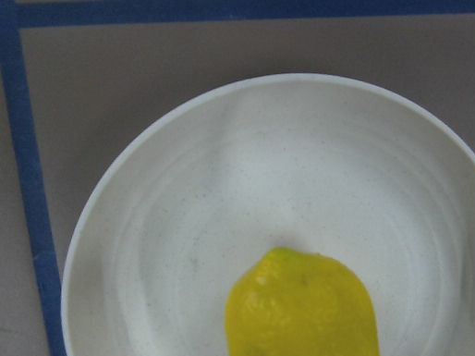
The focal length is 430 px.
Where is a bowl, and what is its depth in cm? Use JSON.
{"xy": [329, 165], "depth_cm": 19.7}
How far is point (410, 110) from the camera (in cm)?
17.7
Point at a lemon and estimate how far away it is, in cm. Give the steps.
Pixel: (302, 335)
Edges: (228, 345), (377, 345)
Size in pixels = 377 - 228 = 149 px
Actual size ~ 5.4 cm
Depth = focal length * actual size / size in pixels = 430 * 5.4 / 149 = 15.6 cm
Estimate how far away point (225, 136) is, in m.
0.18
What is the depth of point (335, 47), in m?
0.19
